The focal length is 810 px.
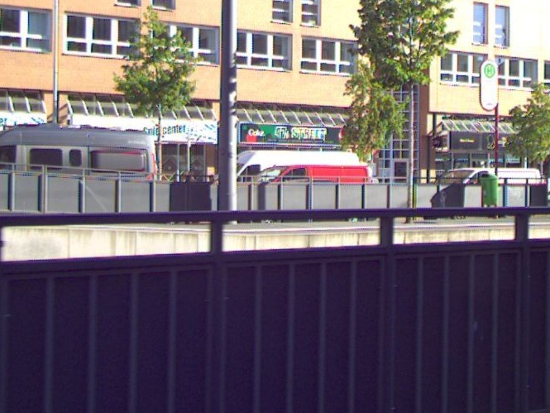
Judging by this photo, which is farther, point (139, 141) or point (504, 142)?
point (504, 142)

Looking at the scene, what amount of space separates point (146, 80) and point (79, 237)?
1840 centimetres

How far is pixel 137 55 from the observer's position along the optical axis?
35812 millimetres

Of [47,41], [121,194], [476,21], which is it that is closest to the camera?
[121,194]

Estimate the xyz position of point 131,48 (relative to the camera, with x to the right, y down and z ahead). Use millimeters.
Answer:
(-5382, -5715, 30321)

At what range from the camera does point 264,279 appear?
9840 mm

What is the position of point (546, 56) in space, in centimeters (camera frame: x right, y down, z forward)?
(1615, -857, 4810)

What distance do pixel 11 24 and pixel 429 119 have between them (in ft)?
72.7

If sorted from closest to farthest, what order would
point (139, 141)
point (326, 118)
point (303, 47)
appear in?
point (139, 141) < point (326, 118) < point (303, 47)

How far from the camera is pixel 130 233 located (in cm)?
1219

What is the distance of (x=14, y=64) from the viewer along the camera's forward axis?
1309 inches

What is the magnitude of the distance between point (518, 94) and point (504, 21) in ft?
13.5

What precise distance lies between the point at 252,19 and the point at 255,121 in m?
4.72

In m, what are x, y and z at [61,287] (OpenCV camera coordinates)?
(-2.30, 0.83, 8.84)

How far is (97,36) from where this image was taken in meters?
34.9

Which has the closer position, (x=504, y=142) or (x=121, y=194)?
(x=121, y=194)

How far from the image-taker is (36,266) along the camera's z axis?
10.8 m

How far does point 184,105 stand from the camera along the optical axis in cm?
3693

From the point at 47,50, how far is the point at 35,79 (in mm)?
1278

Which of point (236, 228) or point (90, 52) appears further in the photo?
point (90, 52)

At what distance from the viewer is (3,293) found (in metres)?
8.49

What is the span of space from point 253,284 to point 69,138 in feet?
37.4

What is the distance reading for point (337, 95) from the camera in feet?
134
